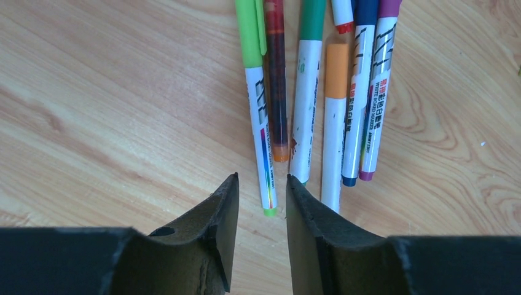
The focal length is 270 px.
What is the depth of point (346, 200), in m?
0.20
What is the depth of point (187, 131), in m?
0.17
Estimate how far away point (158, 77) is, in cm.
15.3
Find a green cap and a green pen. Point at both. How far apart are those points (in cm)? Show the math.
Green cap: at (250, 16), depth ~ 13.4 cm
Green pen: at (309, 55), depth ~ 14.6 cm
Offset in the image plane ~ 3.6 cm
Depth offset = 14.6 - 13.4 = 1.2 cm
Distance = sqrt(offset in the image plane**2 + depth offset**2) = sqrt(3.6**2 + 1.2**2) = 3.8 cm
